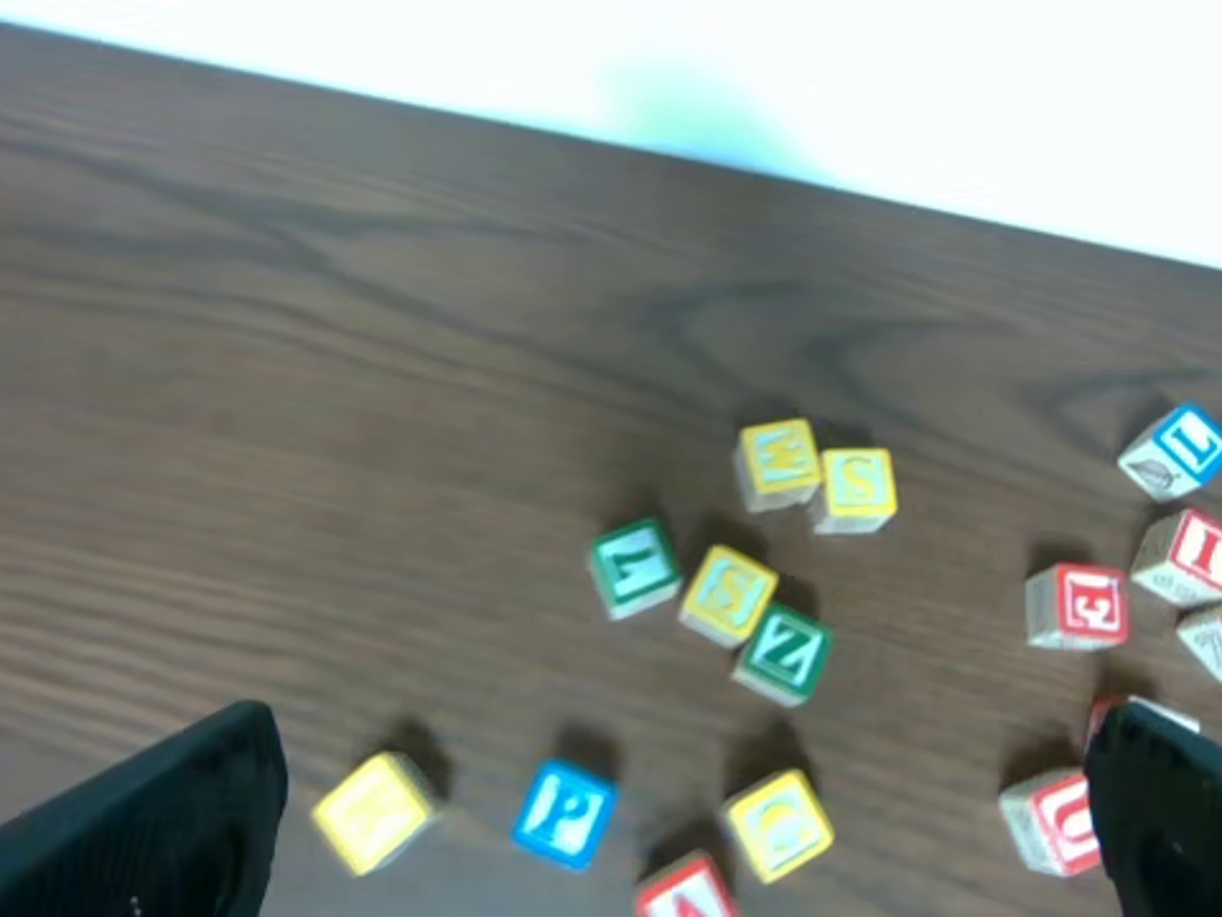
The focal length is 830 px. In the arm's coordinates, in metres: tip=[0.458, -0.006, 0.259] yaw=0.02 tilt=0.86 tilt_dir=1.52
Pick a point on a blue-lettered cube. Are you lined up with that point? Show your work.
Blue-lettered cube: at (561, 826)
Spot straight below the gripper: (621, 788)
Error right in the image ~ -0.021 m
Error up in the image ~ -0.014 m
Image right, in the arm's axes = (cos(yaw), sin(yaw)) = (cos(0.02), sin(0.02)) = (1.000, 0.020)
Image up, in the arm's axes = (-sin(yaw), cos(yaw)) = (-0.020, 1.000)
Move = error right * image right + error up * image up = -0.021 * (1.000, 0.020) + (-0.014) * (-0.020, 1.000) = (-0.021, -0.014) m
Target = tip + move = (0.458, -0.006) + (-0.021, -0.014) = (0.437, -0.020) m
Distance to move = sqrt((-0.021)**2 + (-0.014)**2) = 0.025 m
Lined up (within 0.02 m)? 0.025 >= 0.02, so no
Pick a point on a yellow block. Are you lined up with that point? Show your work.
Yellow block: at (375, 811)
Spot straight below the gripper: (621, 788)
Error right in the image ~ -0.089 m
Error up in the image ~ -0.010 m
Image right, in the arm's axes = (cos(yaw), sin(yaw)) = (cos(0.02), sin(0.02)) = (1.000, 0.020)
Image up, in the arm's axes = (-sin(yaw), cos(yaw)) = (-0.020, 1.000)
Move = error right * image right + error up * image up = -0.089 * (1.000, 0.020) + (-0.010) * (-0.020, 1.000) = (-0.089, -0.012) m
Target = tip + move = (0.458, -0.006) + (-0.089, -0.012) = (0.369, -0.018) m
Distance to move = sqrt((-0.089)**2 + (-0.012)**2) = 0.090 m
Lined up (within 0.02 m)? 0.090 >= 0.02, so no
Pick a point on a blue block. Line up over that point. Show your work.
Blue block: at (1190, 436)
Spot straight below the gripper: (621, 788)
Error right in the image ~ 0.254 m
Error up in the image ~ 0.151 m
Image right, in the arm's axes = (cos(yaw), sin(yaw)) = (cos(0.02), sin(0.02)) = (1.000, 0.020)
Image up, in the arm's axes = (-sin(yaw), cos(yaw)) = (-0.020, 1.000)
Move = error right * image right + error up * image up = 0.254 * (1.000, 0.020) + 0.151 * (-0.020, 1.000) = (0.251, 0.156) m
Target = tip + move = (0.458, -0.006) + (0.251, 0.156) = (0.709, 0.150) m
Distance to move = sqrt(0.251**2 + 0.156**2) = 0.296 m
Lined up before the move (within 0.02 m)? 0.296 >= 0.02, so no
